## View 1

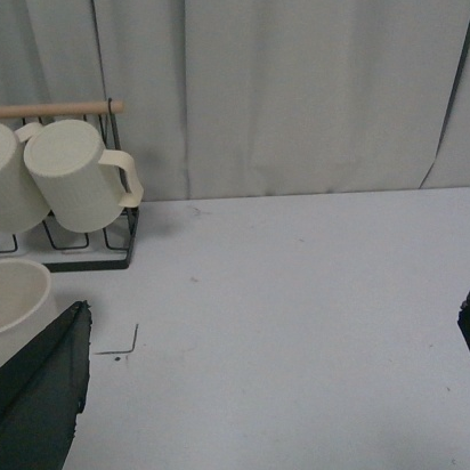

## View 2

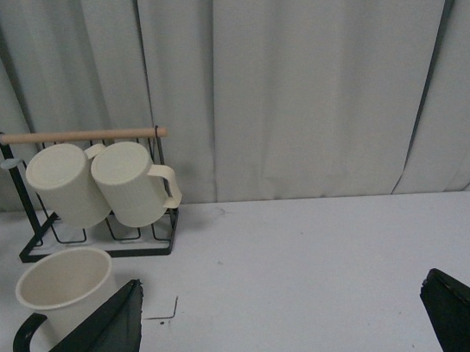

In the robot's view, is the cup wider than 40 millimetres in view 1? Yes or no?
yes
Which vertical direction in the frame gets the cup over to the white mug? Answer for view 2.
down
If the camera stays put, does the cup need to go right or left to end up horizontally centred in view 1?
right
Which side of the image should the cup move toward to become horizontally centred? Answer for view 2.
right
